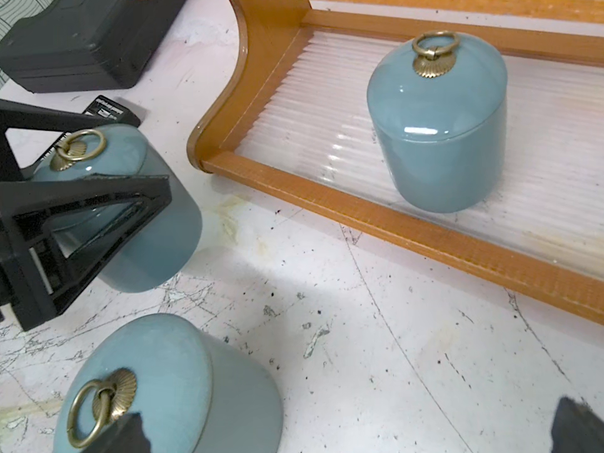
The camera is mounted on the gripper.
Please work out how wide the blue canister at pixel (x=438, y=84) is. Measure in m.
My estimate is 0.069 meters.
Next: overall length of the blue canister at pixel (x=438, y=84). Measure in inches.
close to 3.9 inches
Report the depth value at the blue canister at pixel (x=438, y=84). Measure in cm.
Looks like 21.2 centimeters.
